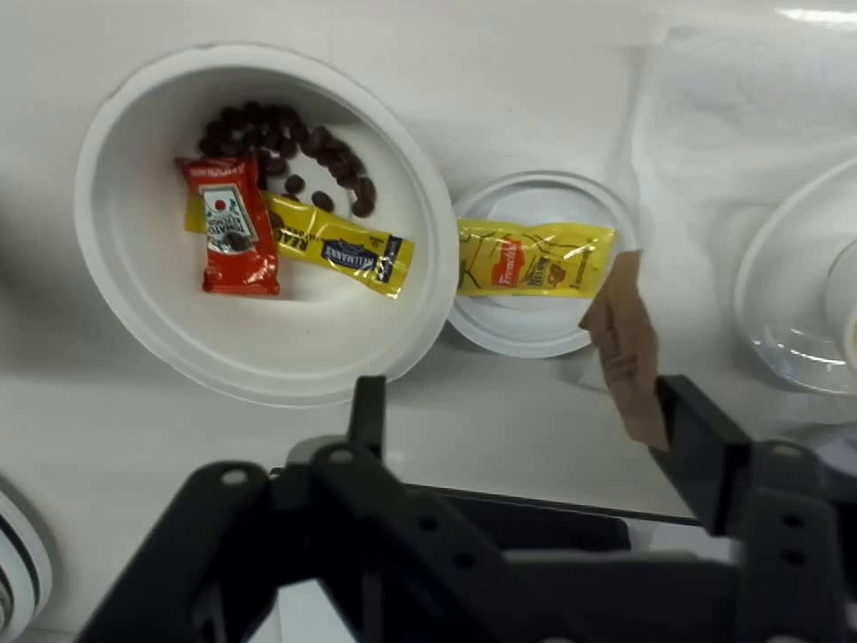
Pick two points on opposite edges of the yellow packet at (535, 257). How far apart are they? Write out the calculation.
Real span: about 3.2 cm
Edge pixels: (535, 296), (536, 225)
Span in the image = sqrt((536 - 535)^2 + (296 - 225)^2) = 71 px
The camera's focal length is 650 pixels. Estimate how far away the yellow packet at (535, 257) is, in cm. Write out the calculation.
Depth = focal length * real span / span in the image = 650 * 3.2 / 71 = 29.3 cm
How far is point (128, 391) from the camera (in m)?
0.37
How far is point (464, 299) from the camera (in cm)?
29.6
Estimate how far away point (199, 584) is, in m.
0.09
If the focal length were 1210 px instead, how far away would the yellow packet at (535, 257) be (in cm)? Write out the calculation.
Depth = focal length * real span / span in the image = 1210 * 3.2 / 71 = 54.5 cm
